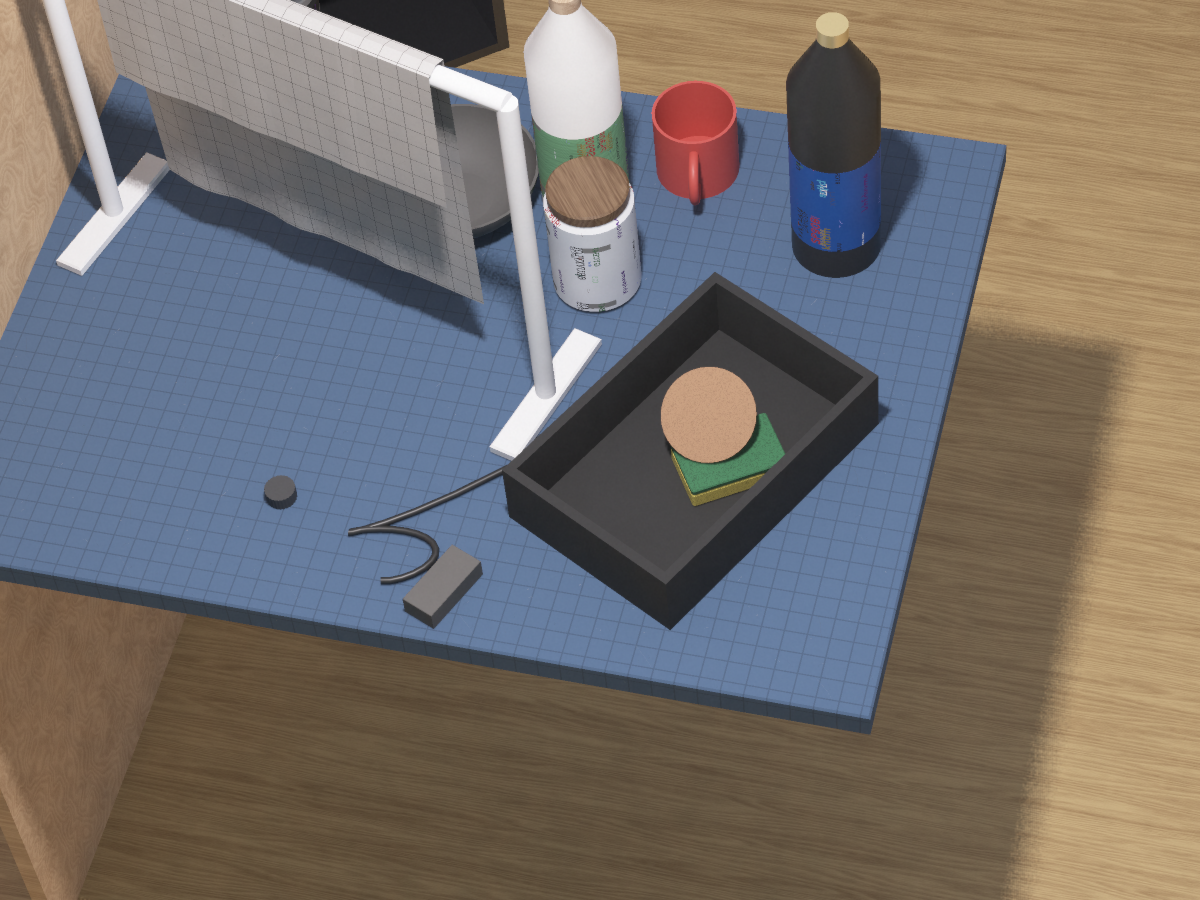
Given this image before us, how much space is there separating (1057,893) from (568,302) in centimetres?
94.0

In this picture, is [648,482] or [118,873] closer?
[648,482]

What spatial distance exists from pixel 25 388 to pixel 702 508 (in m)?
0.681

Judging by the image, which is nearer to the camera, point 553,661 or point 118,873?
point 553,661

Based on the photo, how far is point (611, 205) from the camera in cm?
314.7

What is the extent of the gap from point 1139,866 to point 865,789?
318 mm

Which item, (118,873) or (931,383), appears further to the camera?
(118,873)

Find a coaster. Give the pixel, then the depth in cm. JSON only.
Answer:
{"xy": [708, 415], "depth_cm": 310.2}

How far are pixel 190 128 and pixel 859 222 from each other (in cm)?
64.8

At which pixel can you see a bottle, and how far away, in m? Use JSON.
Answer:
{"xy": [574, 89], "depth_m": 3.125}

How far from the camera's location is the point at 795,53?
446.1 centimetres

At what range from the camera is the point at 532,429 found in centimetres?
315.9

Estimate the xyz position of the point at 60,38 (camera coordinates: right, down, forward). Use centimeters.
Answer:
(-50.9, -38.8, 314.5)

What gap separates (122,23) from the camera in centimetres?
305.8

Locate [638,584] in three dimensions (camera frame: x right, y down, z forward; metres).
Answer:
(0.035, 0.121, 3.010)

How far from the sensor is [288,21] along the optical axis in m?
2.919

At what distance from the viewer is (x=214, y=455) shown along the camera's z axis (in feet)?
10.441

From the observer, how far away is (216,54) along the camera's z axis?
3014 millimetres

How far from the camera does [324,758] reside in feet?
12.660
